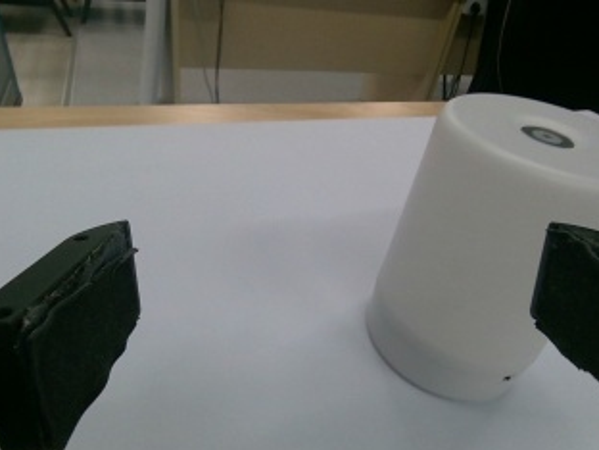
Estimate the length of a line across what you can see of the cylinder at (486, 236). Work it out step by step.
Physical size ~ 14.2 cm
Edge pixels: (390, 363), (580, 115)
Size in pixels = sqrt((580 - 390)**2 + (363 - 115)**2) = 312 px
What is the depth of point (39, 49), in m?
2.488
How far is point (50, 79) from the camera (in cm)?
215.2
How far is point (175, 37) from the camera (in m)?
1.486
